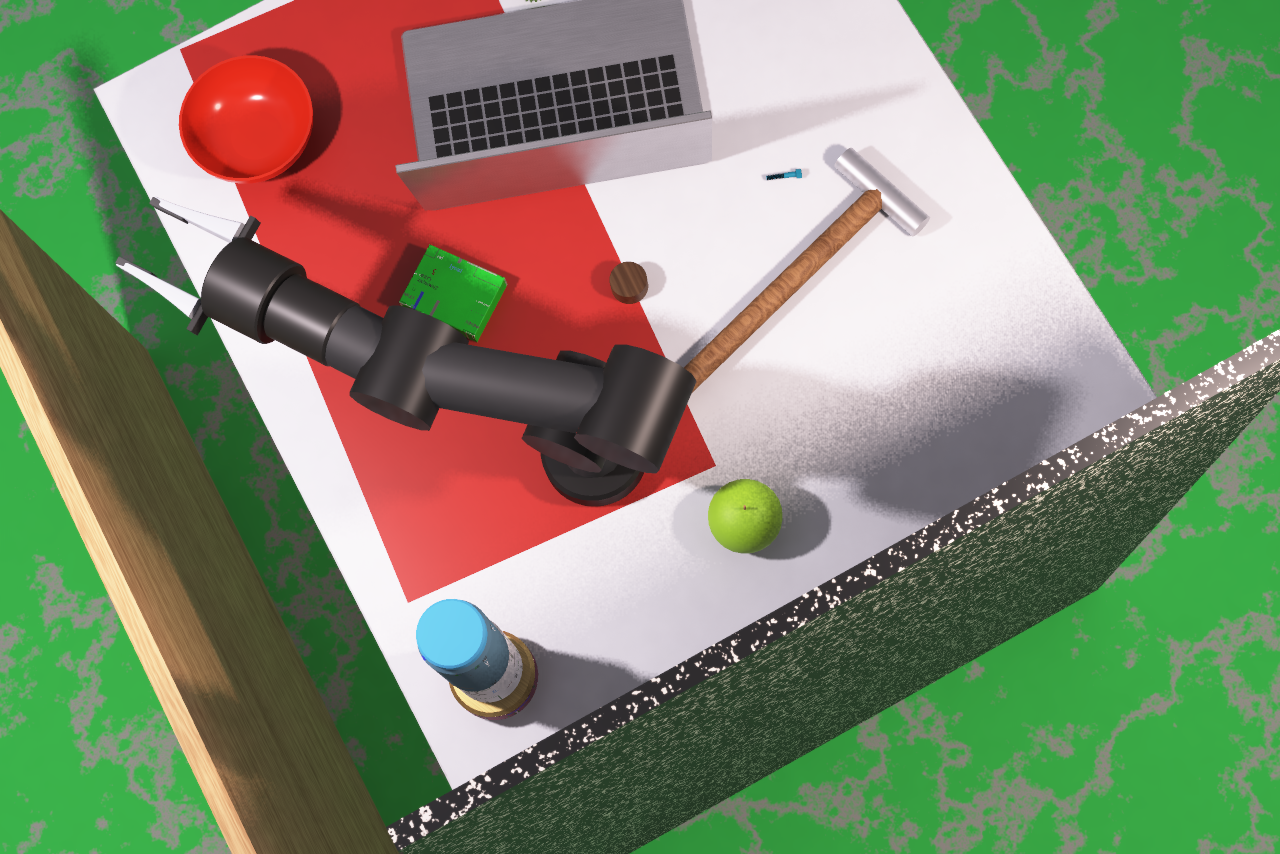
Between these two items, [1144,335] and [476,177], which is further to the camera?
[1144,335]

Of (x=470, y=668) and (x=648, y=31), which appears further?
(x=648, y=31)

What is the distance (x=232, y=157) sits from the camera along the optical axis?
6.834 ft

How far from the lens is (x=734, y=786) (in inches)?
97.29

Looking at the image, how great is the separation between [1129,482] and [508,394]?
551 mm

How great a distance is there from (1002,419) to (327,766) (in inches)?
38.22

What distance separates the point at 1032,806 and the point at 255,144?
1.30 metres

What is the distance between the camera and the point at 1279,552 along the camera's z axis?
261.9cm

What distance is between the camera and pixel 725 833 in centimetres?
257.2

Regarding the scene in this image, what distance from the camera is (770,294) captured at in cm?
198.3

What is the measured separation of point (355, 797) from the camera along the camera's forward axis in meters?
2.49

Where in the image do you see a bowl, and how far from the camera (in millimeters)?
[246,119], 2094 millimeters

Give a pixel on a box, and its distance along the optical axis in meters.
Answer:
(454,292), 2.009 meters

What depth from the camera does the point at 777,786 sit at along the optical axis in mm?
2583

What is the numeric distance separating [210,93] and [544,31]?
361 mm

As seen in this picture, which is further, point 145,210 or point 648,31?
point 145,210

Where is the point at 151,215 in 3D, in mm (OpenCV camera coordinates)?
(-711, -308, 2850)

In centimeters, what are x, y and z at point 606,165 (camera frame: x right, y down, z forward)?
(-3.4, -26.4, 198.1)

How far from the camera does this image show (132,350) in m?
2.66
